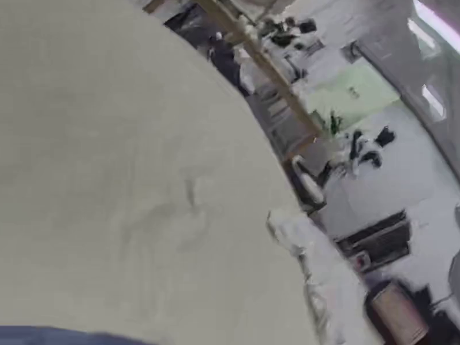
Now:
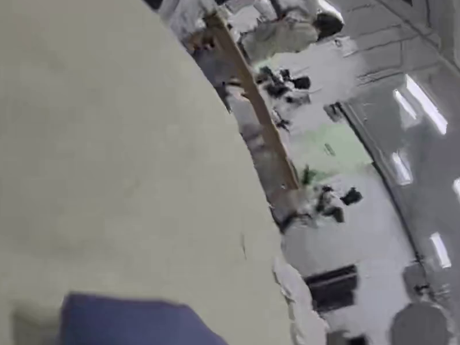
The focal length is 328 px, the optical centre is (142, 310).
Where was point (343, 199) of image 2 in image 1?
[377, 141]
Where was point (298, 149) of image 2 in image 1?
[321, 97]
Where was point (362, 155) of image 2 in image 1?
[389, 92]
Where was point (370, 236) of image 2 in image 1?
[414, 178]
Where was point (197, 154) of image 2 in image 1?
[96, 100]
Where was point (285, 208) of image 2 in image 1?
[321, 161]
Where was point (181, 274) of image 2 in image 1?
out of view
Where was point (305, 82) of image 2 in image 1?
[311, 26]
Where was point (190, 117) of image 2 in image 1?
[98, 65]
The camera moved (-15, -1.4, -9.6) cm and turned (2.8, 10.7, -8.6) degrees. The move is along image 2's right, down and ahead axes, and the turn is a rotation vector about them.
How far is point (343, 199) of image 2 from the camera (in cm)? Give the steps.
In image 1: (377, 141)
Lens distortion: too large to triangulate
Estimated depth ≈ 352.2 cm
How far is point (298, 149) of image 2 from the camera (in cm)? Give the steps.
In image 1: (321, 97)
Lens distortion: too large to triangulate
Estimated depth ≈ 455.6 cm
